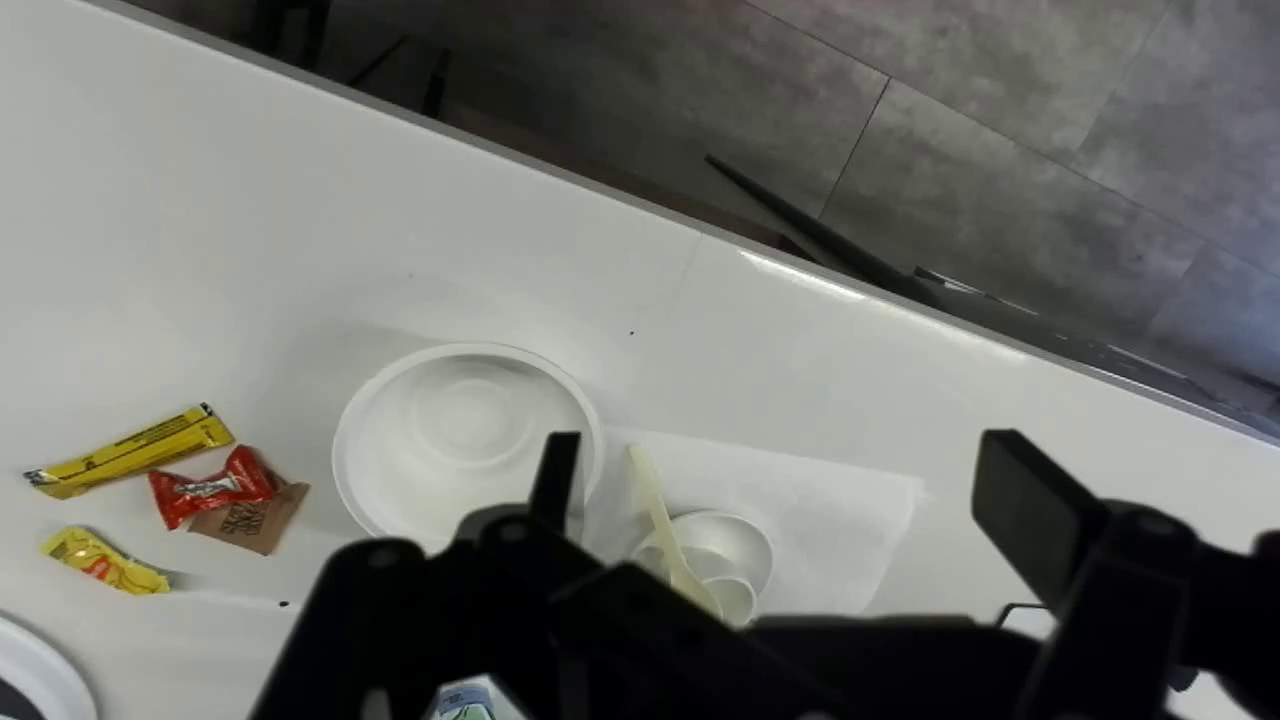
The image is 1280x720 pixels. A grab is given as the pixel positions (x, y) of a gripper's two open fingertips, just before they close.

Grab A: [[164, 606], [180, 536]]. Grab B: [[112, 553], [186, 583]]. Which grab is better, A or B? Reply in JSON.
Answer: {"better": "A", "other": "finger_hits_object"}

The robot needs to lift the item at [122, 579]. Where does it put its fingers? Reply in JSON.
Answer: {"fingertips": [[54, 568], [118, 532]]}

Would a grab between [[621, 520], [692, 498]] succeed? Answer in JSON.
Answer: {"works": true}

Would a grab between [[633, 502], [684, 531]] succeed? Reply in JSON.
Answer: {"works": false, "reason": "finger_hits_object"}

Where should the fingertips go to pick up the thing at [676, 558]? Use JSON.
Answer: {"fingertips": [[637, 525], [680, 507]]}

